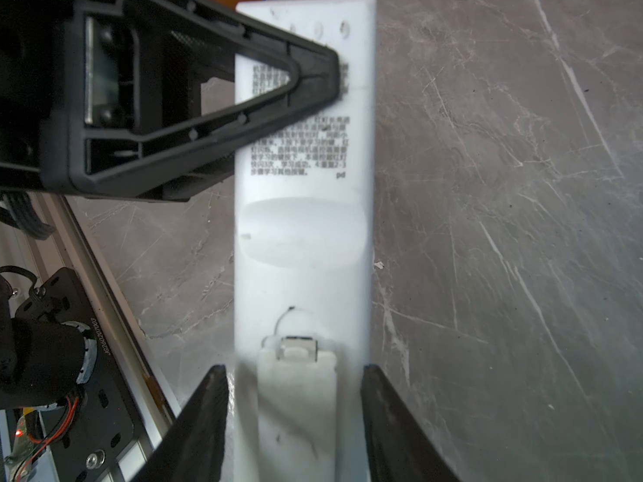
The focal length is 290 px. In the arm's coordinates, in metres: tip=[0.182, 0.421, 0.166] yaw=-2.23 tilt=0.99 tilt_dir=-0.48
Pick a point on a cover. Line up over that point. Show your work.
Cover: pixel (296, 394)
Going straight down, the gripper lands at: (295, 379)
Error right in the picture: about 0.002 m
Error up in the picture: about -0.004 m
Picture right, in the arm's axes = (cos(yaw), sin(yaw)) = (cos(-2.23), sin(-2.23)) = (-0.612, -0.790)
Picture up, in the arm's axes = (-sin(yaw), cos(yaw)) = (0.790, -0.612)
Move = error right * picture right + error up * picture up = 0.002 * (-0.612, -0.790) + (-0.004) * (0.790, -0.612) = (-0.004, 0.001) m
Goal = tip + move = (0.182, 0.421) + (-0.004, 0.001) = (0.178, 0.422) m
Distance to move = sqrt((-0.004)^2 + 0.001^2) = 0.004 m
Lined up to begin with (within 0.02 m)? 0.004 < 0.02, so yes
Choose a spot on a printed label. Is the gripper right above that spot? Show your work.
Printed label: pixel (298, 149)
Going straight down, the gripper lands at: (295, 379)
Error right in the picture: about 0.009 m
Error up in the picture: about 0.062 m
Picture right, in the arm's axes = (cos(yaw), sin(yaw)) = (cos(-2.23), sin(-2.23)) = (-0.612, -0.790)
Picture up, in the arm's axes = (-sin(yaw), cos(yaw)) = (0.790, -0.612)
Move = error right * picture right + error up * picture up = 0.009 * (-0.612, -0.790) + 0.062 * (0.790, -0.612) = (0.043, -0.045) m
Goal = tip + move = (0.182, 0.421) + (0.043, -0.045) = (0.225, 0.376) m
Distance to move = sqrt(0.043^2 + (-0.045)^2) = 0.062 m
Lined up (within 0.02 m)? 0.062 >= 0.02, so no
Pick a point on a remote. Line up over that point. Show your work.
Remote: pixel (303, 254)
Going straight down, the gripper lands at: (295, 379)
Error right in the picture: about 0.006 m
Error up in the picture: about 0.034 m
Picture right, in the arm's axes = (cos(yaw), sin(yaw)) = (cos(-2.23), sin(-2.23)) = (-0.612, -0.790)
Picture up, in the arm's axes = (-sin(yaw), cos(yaw)) = (0.790, -0.612)
Move = error right * picture right + error up * picture up = 0.006 * (-0.612, -0.790) + 0.034 * (0.790, -0.612) = (0.023, -0.026) m
Goal = tip + move = (0.182, 0.421) + (0.023, -0.026) = (0.205, 0.395) m
Distance to move = sqrt(0.023^2 + (-0.026)^2) = 0.035 m
Lined up to begin with (within 0.02 m)? 0.035 >= 0.02, so no
